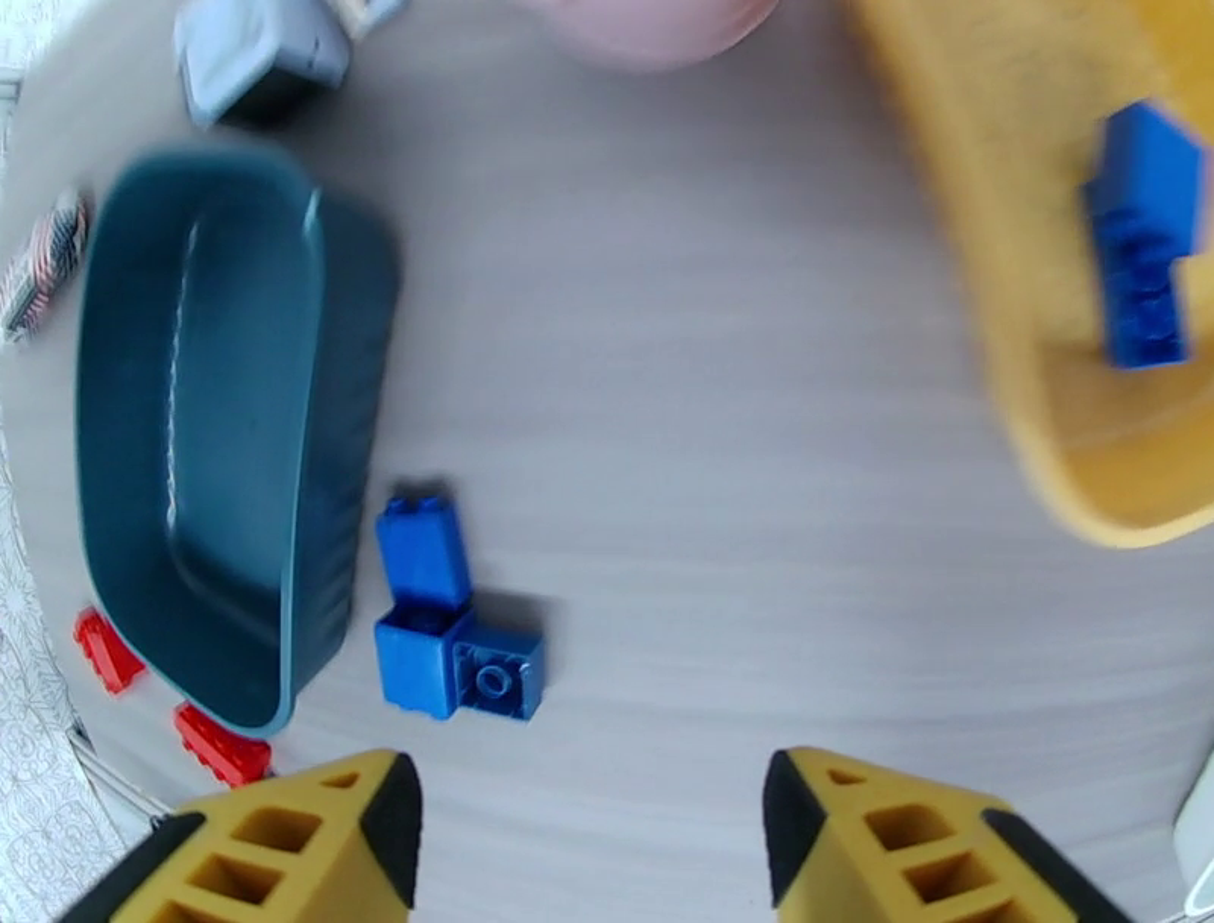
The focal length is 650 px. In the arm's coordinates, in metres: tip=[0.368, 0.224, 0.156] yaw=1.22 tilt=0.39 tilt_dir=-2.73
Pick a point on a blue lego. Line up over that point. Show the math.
Blue lego: pixel (500, 665)
Where the gripper would land: (719, 531)
Offset right in the picture ≈ -0.079 m
Offset up in the picture ≈ -0.054 m
Picture right, in the arm's axes = (cos(yaw), sin(yaw)) = (cos(1.22), sin(1.22)) = (0.344, 0.939)
Picture up, in the arm's axes = (-sin(yaw), cos(yaw)) = (-0.939, 0.344)
Move = offset right × picture right + offset up × picture up = -0.079 × (0.344, 0.939) + (-0.054) × (-0.939, 0.344) = (0.024, -0.093) m
Target = tip + move = (0.368, 0.224) + (0.024, -0.093) = (0.392, 0.131) m
Length of the move = √(0.024² + (-0.093)²) = 0.096 m
Lined up before moving (within 0.02 m)? 0.096 ≥ 0.02, so no
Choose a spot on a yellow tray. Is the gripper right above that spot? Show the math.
Yellow tray: pixel (1005, 88)
Where the gripper would land: (719, 531)
Offset right in the picture ≈ 0.106 m
Offset up in the picture ≈ 0.163 m
Picture right, in the arm's axes = (cos(yaw), sin(yaw)) = (cos(1.22), sin(1.22)) = (0.344, 0.939)
Picture up, in the arm's axes = (-sin(yaw), cos(yaw)) = (-0.939, 0.344)
Move = offset right × picture right + offset up × picture up = 0.106 × (0.344, 0.939) + 0.163 × (-0.939, 0.344) = (-0.117, 0.156) m
Target = tip + move = (0.368, 0.224) + (-0.117, 0.156) = (0.251, 0.380) m
Length of the move = √((-0.117)² + 0.156²) = 0.195 m
Lined up (within 0.02 m)? 0.195 ≥ 0.02, so no
